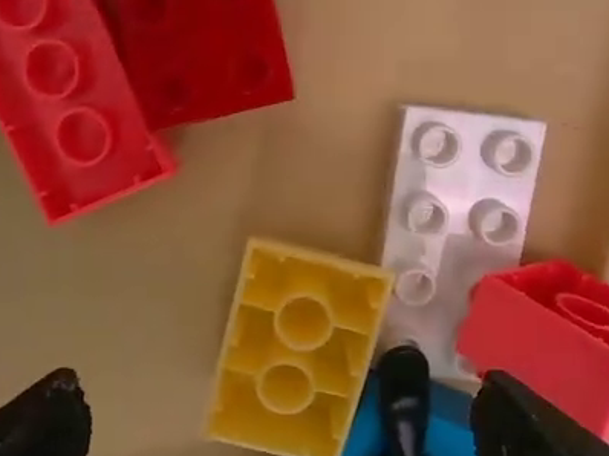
Scanning the photo from left to right, which object comes up first: the red block at pixel x=198, y=35 or the yellow brick at pixel x=308, y=311? Format: JSON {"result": "the red block"}
Compared with panning right, does panning the camera left carry more or less chance of the red block at pixel x=198, y=35 blocking the middle of the view? Format: JSON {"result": "more"}
